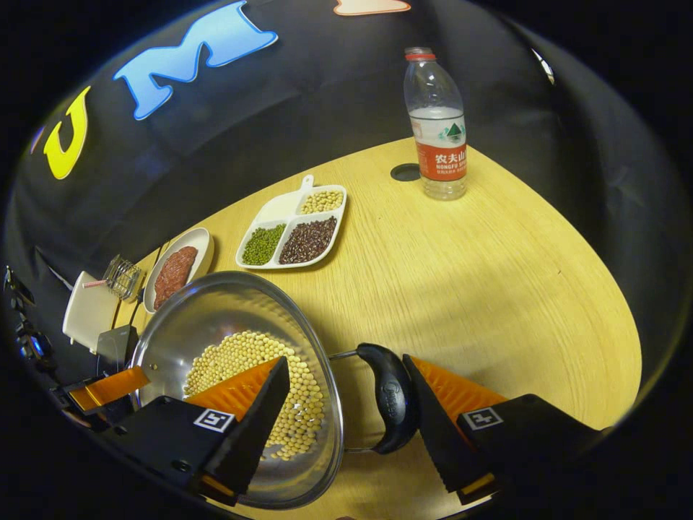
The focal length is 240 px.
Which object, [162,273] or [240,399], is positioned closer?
[240,399]

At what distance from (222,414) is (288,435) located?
13.9 cm

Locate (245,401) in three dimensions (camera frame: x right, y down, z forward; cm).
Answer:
(-4.7, 7.5, 8.3)

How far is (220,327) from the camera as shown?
9.09 inches

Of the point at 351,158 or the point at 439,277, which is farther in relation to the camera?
the point at 351,158

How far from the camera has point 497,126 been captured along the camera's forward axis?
1.223 ft

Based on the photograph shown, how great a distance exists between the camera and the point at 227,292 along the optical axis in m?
0.207

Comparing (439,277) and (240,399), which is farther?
(439,277)

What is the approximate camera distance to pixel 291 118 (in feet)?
1.239

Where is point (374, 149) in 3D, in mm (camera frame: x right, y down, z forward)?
(59, -265, 436)

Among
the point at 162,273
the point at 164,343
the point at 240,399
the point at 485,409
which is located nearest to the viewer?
the point at 485,409

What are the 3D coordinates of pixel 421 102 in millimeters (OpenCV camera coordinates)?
(76, -182, 176)

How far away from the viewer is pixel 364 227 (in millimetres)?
285

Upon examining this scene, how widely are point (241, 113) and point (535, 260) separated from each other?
55.0 centimetres

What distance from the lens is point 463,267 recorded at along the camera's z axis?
0.204 meters

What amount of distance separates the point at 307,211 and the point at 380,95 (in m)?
0.327

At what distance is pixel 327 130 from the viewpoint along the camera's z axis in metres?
0.409

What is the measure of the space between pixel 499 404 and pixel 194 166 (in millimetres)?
617

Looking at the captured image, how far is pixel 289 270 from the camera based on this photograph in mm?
280

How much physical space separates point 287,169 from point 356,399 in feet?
1.594

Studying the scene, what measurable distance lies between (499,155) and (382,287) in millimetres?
521

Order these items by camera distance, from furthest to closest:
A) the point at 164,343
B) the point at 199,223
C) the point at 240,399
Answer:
the point at 199,223, the point at 164,343, the point at 240,399

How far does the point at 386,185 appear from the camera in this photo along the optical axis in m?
0.329
